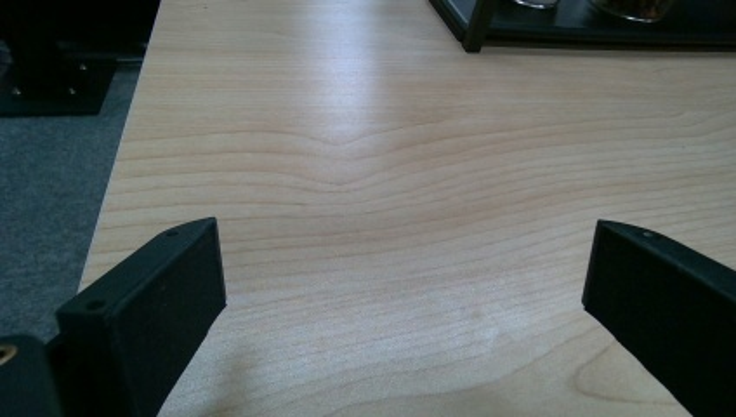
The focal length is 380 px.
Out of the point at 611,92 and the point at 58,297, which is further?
the point at 58,297

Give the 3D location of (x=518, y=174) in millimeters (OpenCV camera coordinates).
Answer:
(70, -16, 176)

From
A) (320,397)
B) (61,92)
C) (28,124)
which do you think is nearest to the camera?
(320,397)

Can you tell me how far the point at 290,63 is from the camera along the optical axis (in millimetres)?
216

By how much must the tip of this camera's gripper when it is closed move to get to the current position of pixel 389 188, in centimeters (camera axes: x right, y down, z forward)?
(0.0, -1.6, 4.8)

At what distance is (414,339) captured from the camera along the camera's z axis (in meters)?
0.12

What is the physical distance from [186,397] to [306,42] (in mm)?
203

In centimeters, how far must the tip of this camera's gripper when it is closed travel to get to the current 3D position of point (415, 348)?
3.7

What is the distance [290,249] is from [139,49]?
1.46m

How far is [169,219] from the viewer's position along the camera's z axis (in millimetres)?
138

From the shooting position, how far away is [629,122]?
218 mm

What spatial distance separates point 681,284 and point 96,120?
1.36 metres

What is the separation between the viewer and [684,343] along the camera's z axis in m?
0.07

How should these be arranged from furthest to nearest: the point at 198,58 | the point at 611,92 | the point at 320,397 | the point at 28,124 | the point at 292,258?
the point at 28,124 → the point at 611,92 → the point at 198,58 → the point at 292,258 → the point at 320,397

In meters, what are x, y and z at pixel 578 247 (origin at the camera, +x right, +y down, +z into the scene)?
(0.086, 0.016, 0.152)

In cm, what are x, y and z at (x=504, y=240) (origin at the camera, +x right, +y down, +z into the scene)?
(5.4, 1.3, 15.0)

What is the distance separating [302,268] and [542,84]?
19.4cm

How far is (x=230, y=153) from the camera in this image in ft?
0.54

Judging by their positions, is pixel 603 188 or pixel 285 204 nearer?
pixel 285 204

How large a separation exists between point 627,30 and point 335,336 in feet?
1.04

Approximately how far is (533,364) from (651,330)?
5.2 cm

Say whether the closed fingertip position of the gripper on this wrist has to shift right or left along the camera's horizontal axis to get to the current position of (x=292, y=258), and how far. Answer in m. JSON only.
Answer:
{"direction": "left", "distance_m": 0.036}

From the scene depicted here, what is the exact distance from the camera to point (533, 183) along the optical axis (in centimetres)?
17.4

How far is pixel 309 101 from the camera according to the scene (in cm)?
19.5

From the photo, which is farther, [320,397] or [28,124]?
[28,124]

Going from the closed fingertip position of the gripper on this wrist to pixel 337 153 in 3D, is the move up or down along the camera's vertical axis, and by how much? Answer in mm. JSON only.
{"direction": "up", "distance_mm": 32}

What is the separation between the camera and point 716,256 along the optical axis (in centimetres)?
15.8
